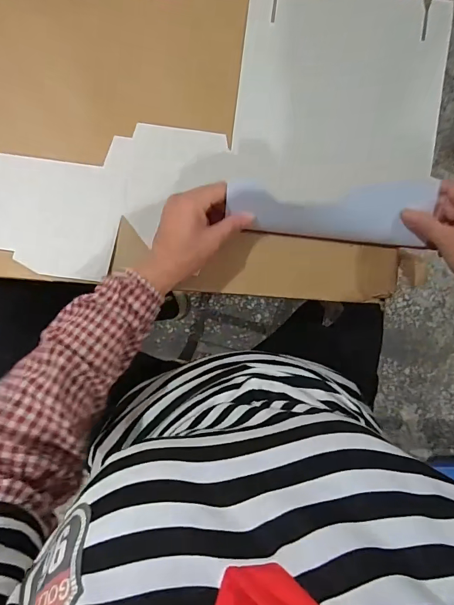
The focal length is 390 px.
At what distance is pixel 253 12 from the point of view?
44.9 cm

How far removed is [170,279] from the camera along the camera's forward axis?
0.390 metres

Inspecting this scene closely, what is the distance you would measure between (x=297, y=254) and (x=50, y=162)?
307 mm

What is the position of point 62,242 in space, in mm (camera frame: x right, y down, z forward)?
(-189, -69, 448)

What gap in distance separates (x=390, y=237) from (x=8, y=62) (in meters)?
0.486

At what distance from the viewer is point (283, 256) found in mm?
458

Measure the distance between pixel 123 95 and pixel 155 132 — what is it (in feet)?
0.273

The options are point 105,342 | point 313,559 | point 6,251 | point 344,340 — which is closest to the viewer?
point 313,559

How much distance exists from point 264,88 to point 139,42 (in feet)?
0.534

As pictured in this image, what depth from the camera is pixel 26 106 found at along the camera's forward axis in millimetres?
470

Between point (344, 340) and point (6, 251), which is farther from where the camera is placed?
point (344, 340)

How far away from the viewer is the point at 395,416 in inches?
47.95

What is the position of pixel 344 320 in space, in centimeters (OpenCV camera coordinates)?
(18.3, 2.8, 60.9)

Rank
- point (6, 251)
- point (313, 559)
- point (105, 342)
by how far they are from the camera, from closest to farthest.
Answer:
point (313, 559) → point (105, 342) → point (6, 251)

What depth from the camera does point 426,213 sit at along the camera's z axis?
406 mm

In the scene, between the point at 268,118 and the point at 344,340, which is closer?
the point at 268,118

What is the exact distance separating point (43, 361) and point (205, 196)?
0.699ft

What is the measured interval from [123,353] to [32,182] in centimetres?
23.5

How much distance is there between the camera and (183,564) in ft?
0.593

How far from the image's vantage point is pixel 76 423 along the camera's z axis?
0.342 m

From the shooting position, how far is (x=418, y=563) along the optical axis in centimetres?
17.9

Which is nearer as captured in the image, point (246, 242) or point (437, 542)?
point (437, 542)

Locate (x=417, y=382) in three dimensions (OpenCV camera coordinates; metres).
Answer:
(0.590, 0.247, 1.213)
